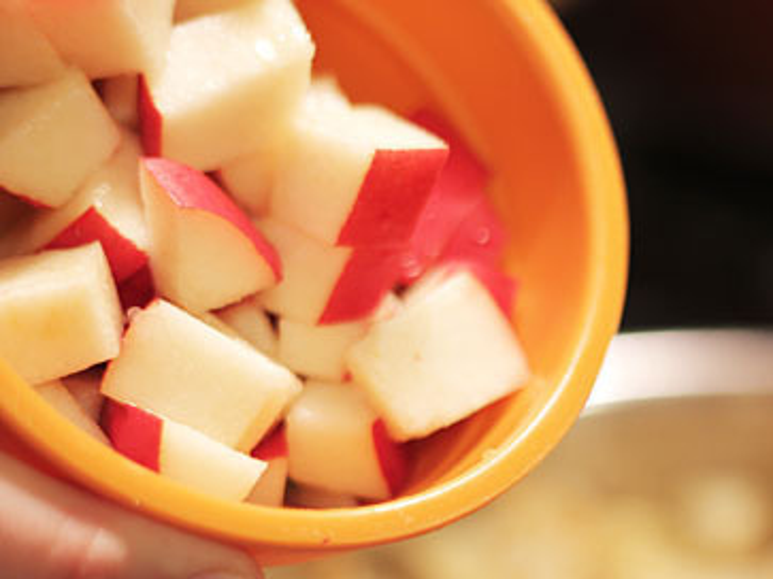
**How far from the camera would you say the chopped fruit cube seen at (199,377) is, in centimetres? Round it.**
20 centimetres

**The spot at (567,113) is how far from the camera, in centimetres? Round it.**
23 centimetres

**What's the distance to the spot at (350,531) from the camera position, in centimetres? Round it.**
20 centimetres

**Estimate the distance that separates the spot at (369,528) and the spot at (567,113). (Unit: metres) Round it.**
0.06 metres

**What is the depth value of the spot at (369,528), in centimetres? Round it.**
20 centimetres

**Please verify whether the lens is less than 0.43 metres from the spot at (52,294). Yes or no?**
Yes

